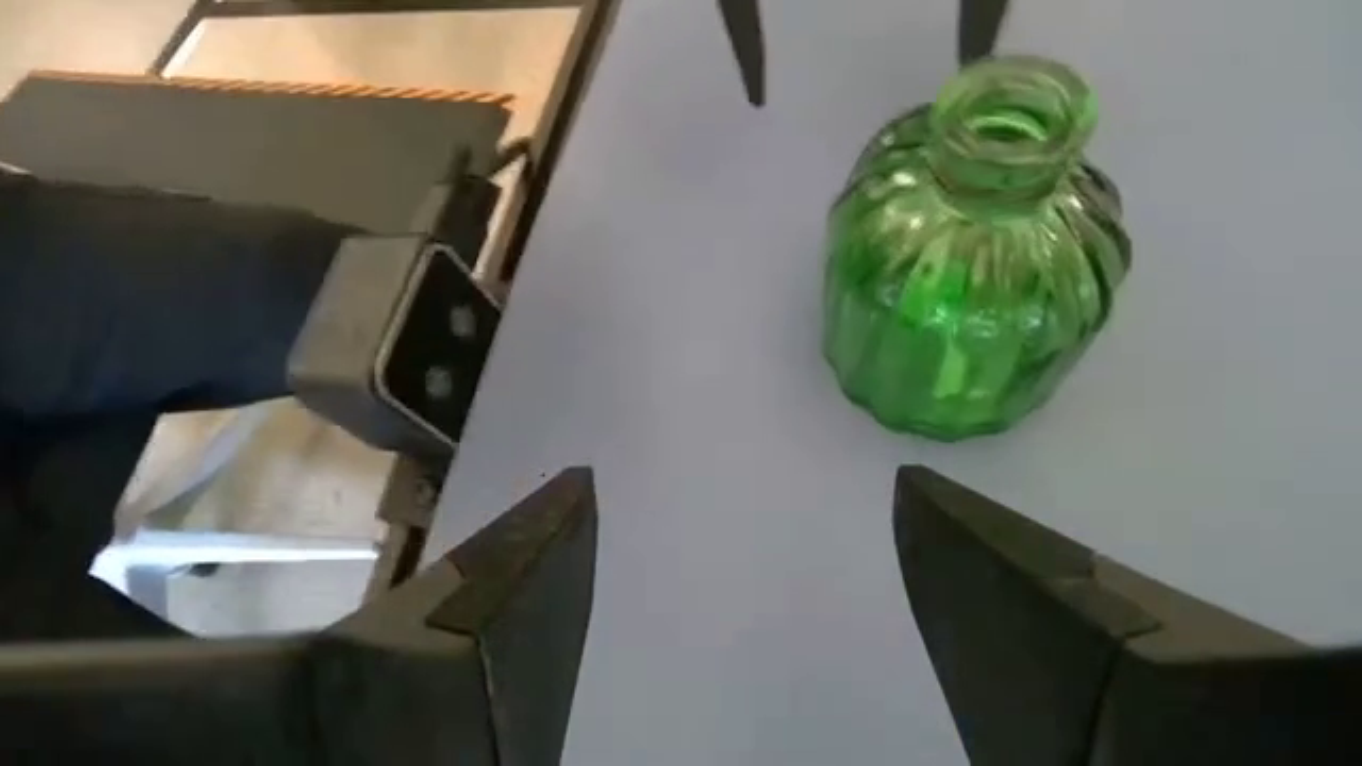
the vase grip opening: 6.3 centimetres
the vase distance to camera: 13.6 centimetres
